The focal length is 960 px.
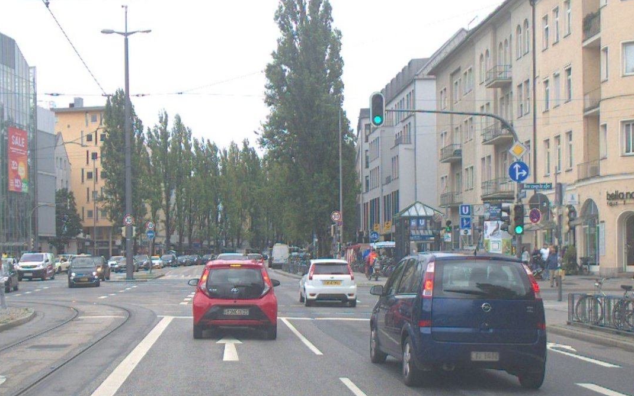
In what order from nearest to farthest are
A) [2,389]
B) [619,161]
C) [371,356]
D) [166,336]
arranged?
[2,389] → [371,356] → [166,336] → [619,161]

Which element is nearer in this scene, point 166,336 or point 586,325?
point 166,336

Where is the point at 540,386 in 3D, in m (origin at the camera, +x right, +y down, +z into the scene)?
(2.63, 2.13, 11.41)

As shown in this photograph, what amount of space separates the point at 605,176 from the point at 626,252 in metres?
3.96

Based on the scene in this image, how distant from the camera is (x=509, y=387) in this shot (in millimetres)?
11442

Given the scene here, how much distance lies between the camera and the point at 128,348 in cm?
1534

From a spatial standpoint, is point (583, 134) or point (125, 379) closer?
point (125, 379)

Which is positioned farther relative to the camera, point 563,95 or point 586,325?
point 563,95

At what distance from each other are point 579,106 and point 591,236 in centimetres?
753

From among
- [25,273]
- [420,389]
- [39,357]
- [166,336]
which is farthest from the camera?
[25,273]

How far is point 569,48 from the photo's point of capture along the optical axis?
5872 centimetres

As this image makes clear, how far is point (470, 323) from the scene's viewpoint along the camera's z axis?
10963 mm

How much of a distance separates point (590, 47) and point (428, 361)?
48743 millimetres

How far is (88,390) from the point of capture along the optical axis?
10.5 meters

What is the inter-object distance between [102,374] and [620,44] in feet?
145

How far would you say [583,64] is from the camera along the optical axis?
186ft

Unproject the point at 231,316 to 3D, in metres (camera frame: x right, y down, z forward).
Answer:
(-1.55, 2.07, 17.28)

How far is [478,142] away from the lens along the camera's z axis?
259ft

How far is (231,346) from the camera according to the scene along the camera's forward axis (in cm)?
1619

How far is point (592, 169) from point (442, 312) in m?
44.5

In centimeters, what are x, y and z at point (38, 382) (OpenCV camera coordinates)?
(-337, 212, 1130)

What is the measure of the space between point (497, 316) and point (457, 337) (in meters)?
0.51

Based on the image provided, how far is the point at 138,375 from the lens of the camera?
12075mm
